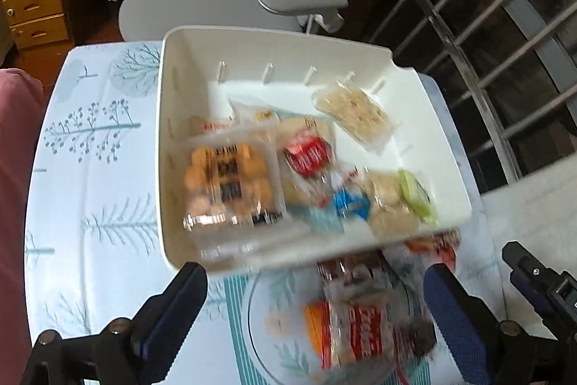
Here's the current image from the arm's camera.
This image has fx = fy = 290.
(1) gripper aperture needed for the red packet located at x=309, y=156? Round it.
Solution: ~4cm
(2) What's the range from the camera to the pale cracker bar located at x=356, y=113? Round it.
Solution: ~37cm
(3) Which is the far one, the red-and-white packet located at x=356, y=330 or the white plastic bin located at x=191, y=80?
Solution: The white plastic bin
